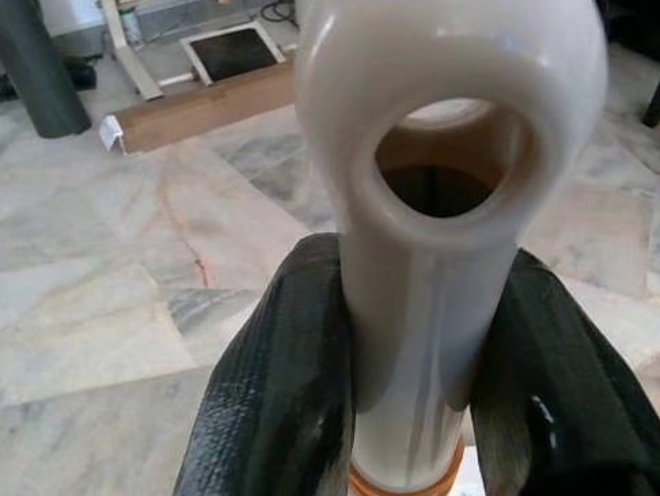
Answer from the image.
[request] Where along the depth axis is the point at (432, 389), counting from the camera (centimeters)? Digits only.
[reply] 8
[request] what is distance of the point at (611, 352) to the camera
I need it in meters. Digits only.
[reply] 0.07
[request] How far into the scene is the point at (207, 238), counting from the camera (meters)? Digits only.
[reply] 1.16
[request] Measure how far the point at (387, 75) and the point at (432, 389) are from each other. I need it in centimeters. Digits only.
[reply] 4
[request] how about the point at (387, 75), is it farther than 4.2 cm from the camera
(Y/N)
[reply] Y
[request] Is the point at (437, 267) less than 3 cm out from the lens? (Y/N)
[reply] N
